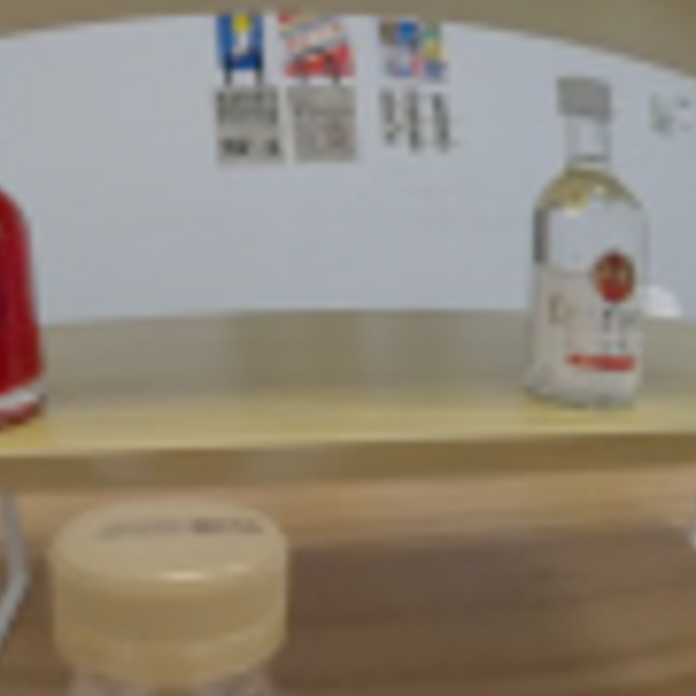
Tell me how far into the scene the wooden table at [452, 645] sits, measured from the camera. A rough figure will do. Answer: 0.33 m from the camera.
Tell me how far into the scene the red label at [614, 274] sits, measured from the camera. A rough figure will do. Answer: 0.18 m from the camera.
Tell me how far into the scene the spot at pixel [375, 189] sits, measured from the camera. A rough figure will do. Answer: 2.01 m from the camera.
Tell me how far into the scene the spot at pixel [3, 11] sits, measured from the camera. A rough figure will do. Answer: 0.25 m from the camera.
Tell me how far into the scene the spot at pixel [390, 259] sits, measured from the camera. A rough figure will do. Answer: 2.06 m from the camera.
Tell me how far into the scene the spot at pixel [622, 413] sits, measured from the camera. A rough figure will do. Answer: 0.19 m from the camera.
